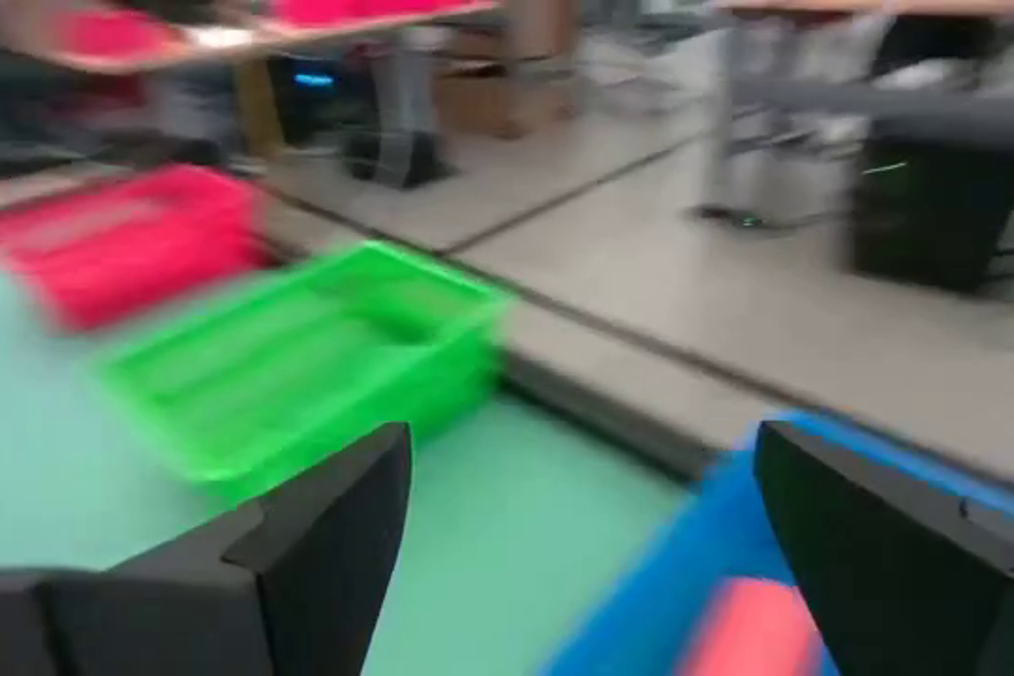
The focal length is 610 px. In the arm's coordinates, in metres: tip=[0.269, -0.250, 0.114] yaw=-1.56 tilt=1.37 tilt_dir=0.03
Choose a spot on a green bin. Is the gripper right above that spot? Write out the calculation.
Green bin: at (344, 348)
Spot straight below the gripper: (584, 660)
Error right in the picture: about -0.118 m
Error up in the picture: about 0.201 m
Picture right, in the arm's axes = (cos(yaw), sin(yaw)) = (cos(-1.56), sin(-1.56)) = (0.011, -1.000)
Picture up, in the arm's axes = (-sin(yaw), cos(yaw)) = (1.000, 0.011)
Move = error right * picture right + error up * picture up = -0.118 * (0.011, -1.000) + 0.201 * (1.000, 0.011) = (0.200, 0.120) m
Target = tip + move = (0.269, -0.250) + (0.200, 0.120) = (0.469, -0.130) m
Distance to move = sqrt(0.200^2 + 0.120^2) = 0.233 m
Lined up (within 0.02 m)? 0.233 >= 0.02, so no
